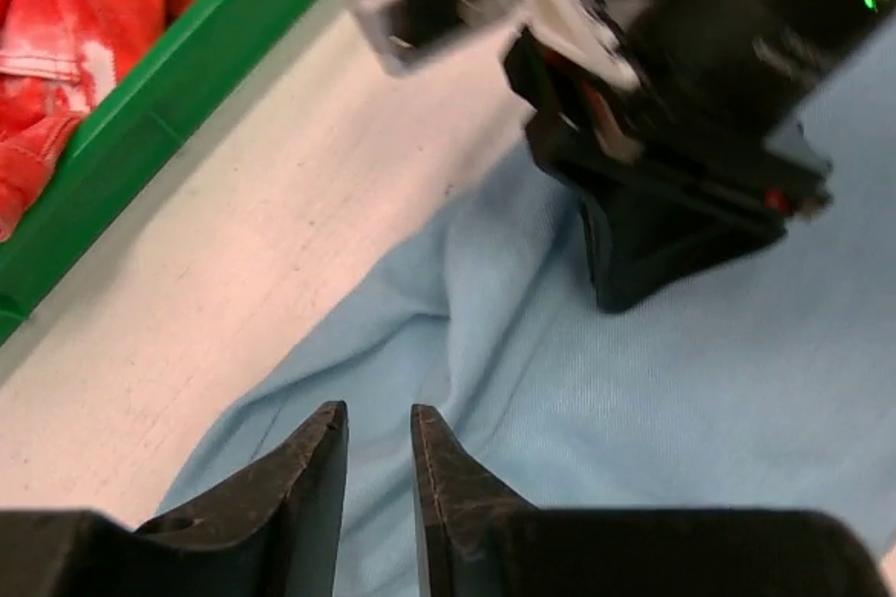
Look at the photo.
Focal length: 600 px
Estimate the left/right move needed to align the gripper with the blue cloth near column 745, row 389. 15.5 cm to the right
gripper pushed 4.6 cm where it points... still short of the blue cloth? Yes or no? yes
